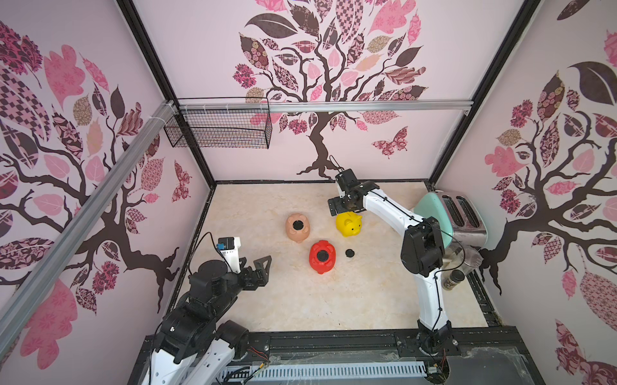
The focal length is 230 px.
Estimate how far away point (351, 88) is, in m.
0.915
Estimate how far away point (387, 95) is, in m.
0.944
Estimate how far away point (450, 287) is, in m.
0.847
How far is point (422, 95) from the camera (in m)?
0.944
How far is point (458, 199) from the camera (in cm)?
93.2
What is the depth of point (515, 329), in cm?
79.0
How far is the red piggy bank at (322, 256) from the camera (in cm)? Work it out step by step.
Actual size: about 10.4 cm
Opposite edges: (308, 256), (336, 256)
Size in pixels = 336 - 308 = 28 px
Depth = focal length * actual size / size in pixels = 230 * 10.4 / 28 = 85.4 cm
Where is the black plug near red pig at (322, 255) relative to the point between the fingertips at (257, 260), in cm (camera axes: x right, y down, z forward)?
19.6, 2.6, 18.3
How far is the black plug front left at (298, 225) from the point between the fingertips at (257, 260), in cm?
29.7
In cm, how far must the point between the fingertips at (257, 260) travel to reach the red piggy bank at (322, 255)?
27.0
